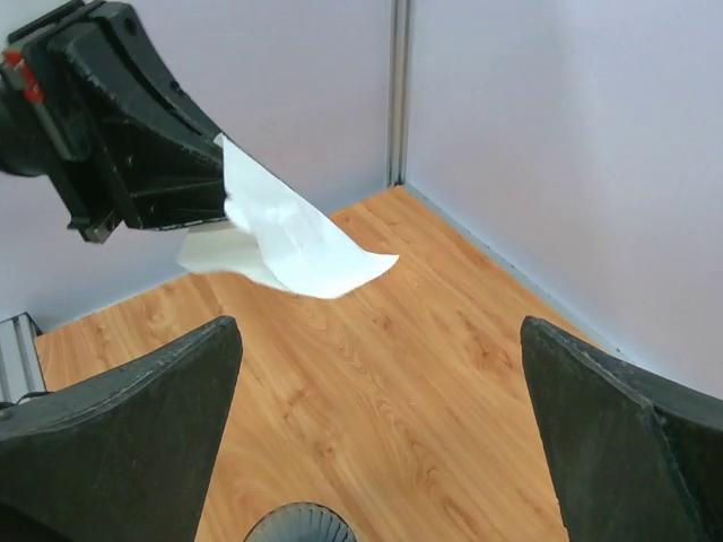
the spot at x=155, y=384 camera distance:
3.7 inches
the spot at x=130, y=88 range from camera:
8.6 inches
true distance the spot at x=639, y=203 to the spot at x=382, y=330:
16.0 inches
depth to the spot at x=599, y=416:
3.6 inches
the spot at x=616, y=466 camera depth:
3.4 inches
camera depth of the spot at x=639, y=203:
24.1 inches
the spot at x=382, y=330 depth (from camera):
30.1 inches
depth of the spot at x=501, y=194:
32.6 inches
